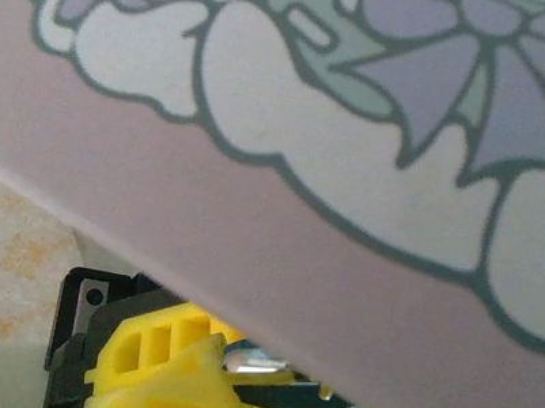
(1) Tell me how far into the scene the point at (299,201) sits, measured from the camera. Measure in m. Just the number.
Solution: 0.060
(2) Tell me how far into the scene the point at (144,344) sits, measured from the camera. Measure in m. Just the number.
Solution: 0.146
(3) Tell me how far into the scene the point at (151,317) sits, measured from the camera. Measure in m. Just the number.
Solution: 0.148
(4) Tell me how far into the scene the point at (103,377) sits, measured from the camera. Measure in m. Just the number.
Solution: 0.148
